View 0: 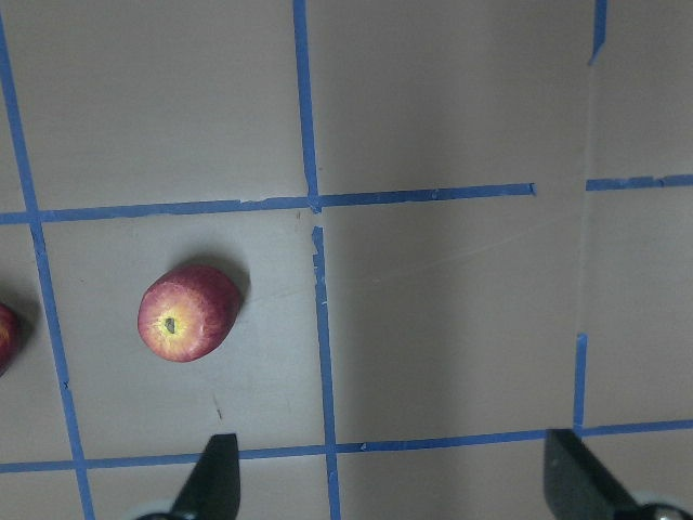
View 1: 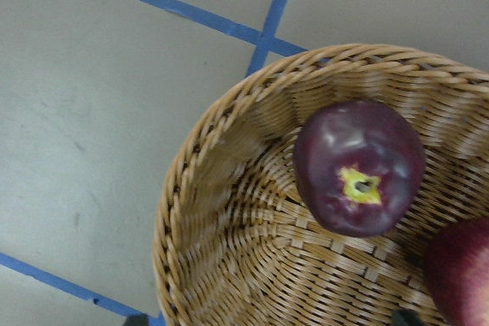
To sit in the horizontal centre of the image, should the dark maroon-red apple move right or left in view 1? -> Left.
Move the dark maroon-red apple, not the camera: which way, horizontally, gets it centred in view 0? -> Right.
